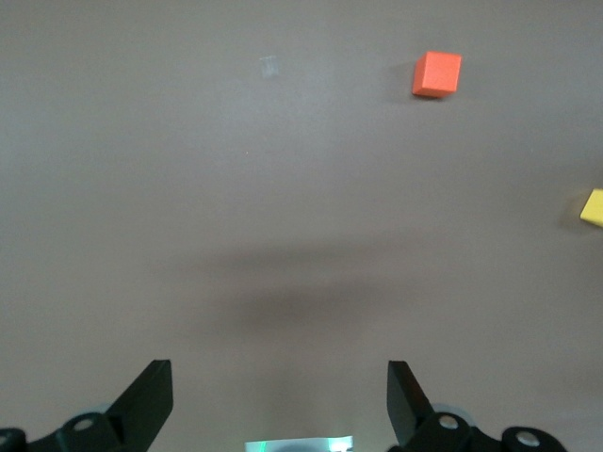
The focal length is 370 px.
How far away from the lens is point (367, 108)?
21.96 inches

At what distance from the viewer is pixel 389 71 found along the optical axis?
548 mm

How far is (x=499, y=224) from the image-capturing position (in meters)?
0.60

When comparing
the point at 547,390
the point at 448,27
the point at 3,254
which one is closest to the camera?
the point at 448,27

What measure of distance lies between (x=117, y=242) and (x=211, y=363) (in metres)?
0.26

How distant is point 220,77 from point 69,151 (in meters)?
0.26

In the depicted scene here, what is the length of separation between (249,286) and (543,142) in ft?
1.73

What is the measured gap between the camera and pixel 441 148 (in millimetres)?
572

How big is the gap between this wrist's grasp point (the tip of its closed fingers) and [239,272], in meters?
0.45

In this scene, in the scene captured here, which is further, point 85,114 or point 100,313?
point 100,313

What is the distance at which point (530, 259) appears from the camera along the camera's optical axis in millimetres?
610

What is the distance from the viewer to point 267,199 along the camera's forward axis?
0.58 meters

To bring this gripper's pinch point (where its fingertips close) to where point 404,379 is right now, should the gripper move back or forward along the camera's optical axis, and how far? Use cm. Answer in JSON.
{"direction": "back", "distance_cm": 3.4}

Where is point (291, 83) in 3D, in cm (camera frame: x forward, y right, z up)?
(54.8, -1.9, 22.1)

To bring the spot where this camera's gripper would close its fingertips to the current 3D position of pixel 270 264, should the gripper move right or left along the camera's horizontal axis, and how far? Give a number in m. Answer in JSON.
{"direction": "left", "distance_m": 0.045}

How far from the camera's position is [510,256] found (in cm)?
60.8

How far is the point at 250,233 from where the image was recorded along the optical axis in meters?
0.59

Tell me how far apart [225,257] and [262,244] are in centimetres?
6.4

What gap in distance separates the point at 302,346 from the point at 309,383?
0.243 feet

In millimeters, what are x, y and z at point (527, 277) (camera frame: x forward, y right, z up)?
(616, 379, -80)

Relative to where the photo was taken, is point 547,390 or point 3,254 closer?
point 3,254

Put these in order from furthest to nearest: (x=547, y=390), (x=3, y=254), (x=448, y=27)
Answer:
(x=547, y=390), (x=3, y=254), (x=448, y=27)

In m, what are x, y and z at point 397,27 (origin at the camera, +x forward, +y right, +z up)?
(0.536, 0.137, 0.300)

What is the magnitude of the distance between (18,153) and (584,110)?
2.892 ft

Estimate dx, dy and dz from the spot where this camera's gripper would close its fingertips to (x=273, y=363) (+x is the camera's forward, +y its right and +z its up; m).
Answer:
(0.471, -0.043, -0.170)

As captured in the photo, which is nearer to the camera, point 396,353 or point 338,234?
point 338,234

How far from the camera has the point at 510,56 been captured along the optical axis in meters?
0.55
